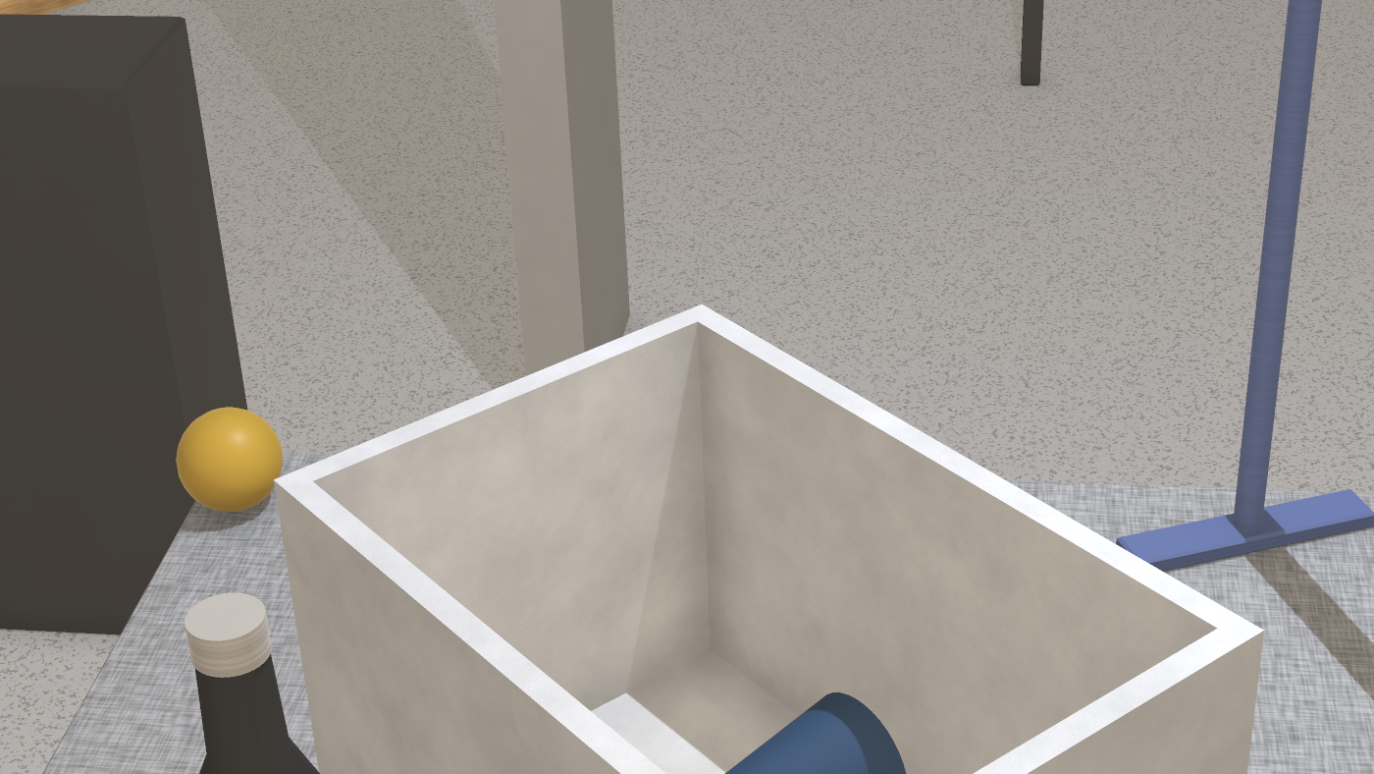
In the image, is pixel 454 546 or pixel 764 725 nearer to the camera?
pixel 454 546

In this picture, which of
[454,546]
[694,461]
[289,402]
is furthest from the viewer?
[289,402]

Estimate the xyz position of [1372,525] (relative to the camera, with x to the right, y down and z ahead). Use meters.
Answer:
(0.421, 0.085, 1.380)

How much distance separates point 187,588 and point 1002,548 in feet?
1.843

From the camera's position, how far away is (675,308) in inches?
121.61

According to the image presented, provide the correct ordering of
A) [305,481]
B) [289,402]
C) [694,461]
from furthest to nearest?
[289,402]
[694,461]
[305,481]

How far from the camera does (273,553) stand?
4.601 ft

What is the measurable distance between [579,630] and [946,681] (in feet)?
0.707

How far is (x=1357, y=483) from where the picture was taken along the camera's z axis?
2660 millimetres

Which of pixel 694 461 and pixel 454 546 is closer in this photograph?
pixel 454 546

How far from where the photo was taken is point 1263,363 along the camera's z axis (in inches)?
51.31

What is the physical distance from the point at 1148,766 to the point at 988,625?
0.160 m

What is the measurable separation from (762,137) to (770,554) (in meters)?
2.406

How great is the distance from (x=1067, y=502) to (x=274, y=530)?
1.648 ft

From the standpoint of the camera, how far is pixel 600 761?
889 millimetres

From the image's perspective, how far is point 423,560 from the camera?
113.0 centimetres

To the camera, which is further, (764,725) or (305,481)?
(764,725)

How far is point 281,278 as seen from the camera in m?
3.209

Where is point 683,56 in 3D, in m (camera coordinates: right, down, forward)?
(-0.006, -0.567, 3.859)

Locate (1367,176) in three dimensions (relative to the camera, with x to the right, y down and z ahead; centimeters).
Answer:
(101.9, -31.5, 336.4)

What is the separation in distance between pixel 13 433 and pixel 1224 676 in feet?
5.600

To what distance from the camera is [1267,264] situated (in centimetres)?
127.3

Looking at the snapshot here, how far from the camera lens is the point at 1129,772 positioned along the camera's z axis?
0.917m
